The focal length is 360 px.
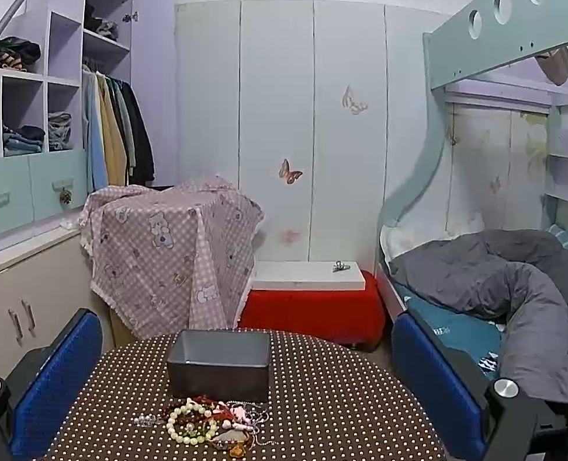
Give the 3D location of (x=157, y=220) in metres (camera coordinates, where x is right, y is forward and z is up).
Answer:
(-0.448, 1.232, 0.034)

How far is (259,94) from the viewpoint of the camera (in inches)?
70.95

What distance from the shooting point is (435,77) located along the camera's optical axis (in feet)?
5.344

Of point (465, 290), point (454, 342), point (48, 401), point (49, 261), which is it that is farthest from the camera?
point (465, 290)

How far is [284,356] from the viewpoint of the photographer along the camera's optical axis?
1.948 ft

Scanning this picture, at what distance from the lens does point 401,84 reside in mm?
1758

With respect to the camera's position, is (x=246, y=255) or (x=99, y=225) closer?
(x=99, y=225)

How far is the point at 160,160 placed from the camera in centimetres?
180.8

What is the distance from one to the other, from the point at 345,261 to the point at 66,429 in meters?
1.757

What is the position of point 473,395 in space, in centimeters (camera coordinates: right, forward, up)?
(4.6, 7.1, -3.9)

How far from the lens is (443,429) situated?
7.8cm

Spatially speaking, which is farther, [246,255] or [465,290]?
[246,255]

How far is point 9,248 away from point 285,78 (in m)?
1.513

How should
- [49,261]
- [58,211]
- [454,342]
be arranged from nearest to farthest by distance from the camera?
[49,261]
[454,342]
[58,211]

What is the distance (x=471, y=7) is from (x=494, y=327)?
1.217m

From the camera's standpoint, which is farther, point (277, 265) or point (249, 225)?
point (277, 265)

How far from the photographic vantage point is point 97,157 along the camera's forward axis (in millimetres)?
1345

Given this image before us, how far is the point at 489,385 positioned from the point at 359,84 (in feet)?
6.271

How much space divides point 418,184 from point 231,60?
3.944 feet

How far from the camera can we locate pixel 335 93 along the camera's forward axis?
1788 mm

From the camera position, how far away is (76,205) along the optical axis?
4.184 ft

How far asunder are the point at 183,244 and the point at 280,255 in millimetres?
851

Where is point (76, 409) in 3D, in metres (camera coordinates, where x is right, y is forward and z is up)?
(-0.288, 0.410, -0.264)
